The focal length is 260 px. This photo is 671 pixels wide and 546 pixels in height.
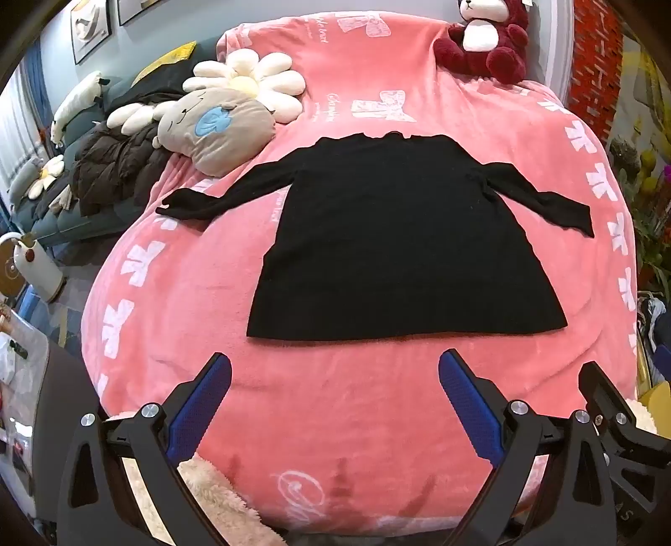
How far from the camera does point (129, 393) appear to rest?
0.851ft

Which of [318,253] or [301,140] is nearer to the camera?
[318,253]

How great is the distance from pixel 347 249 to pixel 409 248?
3.08 inches

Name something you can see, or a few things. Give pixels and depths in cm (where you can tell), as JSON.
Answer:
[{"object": "dark red teddy", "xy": [487, 38]}, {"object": "grey plush pillow", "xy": [218, 130], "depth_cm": 55.7}, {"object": "daisy cushion", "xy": [252, 82], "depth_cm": 78.5}]

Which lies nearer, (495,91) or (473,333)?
(473,333)

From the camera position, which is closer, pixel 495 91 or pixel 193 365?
pixel 193 365

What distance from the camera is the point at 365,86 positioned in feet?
2.717

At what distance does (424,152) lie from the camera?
1.562 feet

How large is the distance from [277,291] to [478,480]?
30.7 centimetres

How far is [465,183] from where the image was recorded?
0.409 metres

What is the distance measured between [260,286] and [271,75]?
3.308 feet

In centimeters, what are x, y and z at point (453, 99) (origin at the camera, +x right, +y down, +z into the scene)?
(44.2, -68.9, 72.6)

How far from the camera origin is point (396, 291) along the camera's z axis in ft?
0.929

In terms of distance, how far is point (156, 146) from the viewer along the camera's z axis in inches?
23.36

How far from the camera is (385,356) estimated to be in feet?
0.831

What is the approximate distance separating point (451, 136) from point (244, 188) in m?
0.624

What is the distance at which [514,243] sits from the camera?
0.314 m

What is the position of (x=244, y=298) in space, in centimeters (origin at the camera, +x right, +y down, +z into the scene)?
(-11.7, 2.1, 31.2)
